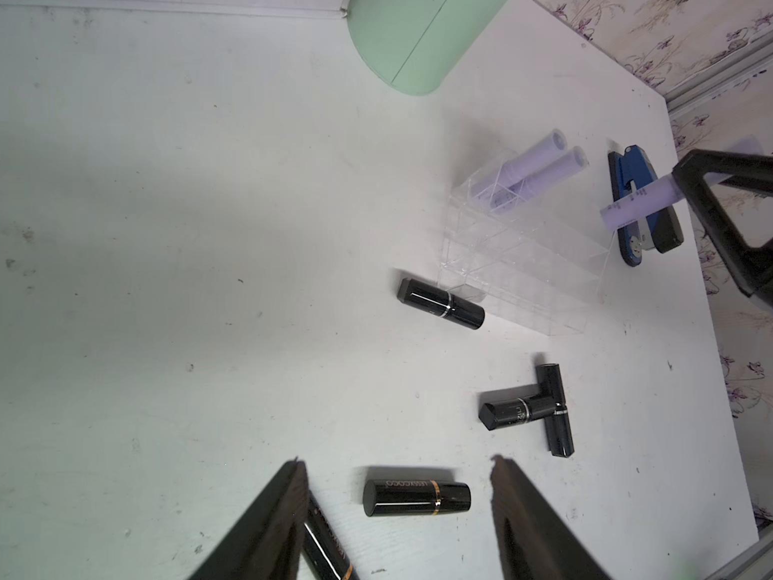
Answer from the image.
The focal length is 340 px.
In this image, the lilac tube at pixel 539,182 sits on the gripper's right.
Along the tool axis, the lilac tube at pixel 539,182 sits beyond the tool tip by 8.0 inches.
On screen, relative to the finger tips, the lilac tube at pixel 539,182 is higher.
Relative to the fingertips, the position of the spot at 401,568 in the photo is lower.
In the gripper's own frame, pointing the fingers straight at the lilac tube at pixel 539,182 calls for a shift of 4.2 inches right and 1.5 inches up.
